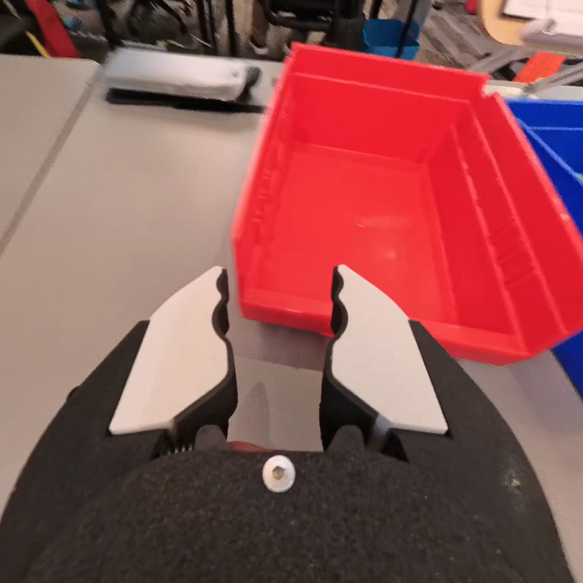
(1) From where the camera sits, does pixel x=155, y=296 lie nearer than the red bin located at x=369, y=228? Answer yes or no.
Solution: Yes
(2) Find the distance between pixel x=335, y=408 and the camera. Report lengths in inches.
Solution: Pixel x=335, y=408 sits about 2.9 inches away.
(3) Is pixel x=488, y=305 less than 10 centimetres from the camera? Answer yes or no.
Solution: No
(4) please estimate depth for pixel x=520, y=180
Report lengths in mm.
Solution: Close to 219 millimetres.
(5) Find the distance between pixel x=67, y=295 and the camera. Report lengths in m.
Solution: 0.224 metres from the camera.
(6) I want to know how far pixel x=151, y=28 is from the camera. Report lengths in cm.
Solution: Around 201.3 centimetres.
